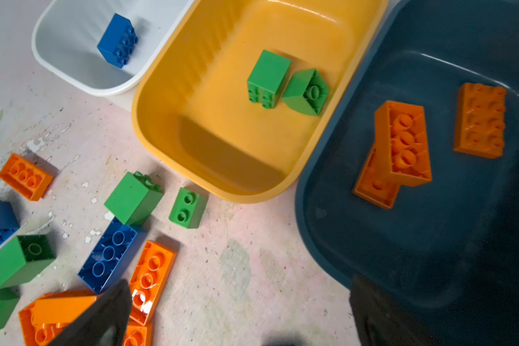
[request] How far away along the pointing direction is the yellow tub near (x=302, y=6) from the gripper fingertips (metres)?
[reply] 0.255 m
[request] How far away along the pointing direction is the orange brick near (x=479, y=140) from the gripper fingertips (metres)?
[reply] 0.122 m
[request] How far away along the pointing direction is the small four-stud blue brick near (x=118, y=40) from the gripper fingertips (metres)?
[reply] 0.254 m
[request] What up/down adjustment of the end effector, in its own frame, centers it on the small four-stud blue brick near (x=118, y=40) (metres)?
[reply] up by 0.087 m
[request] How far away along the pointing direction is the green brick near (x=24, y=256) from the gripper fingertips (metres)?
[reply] 0.100 m
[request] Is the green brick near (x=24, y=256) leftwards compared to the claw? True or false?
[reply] true
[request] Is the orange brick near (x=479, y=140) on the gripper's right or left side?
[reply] right
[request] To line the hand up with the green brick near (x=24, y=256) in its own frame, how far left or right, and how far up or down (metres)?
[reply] left by 0.212 m, down by 0.092 m
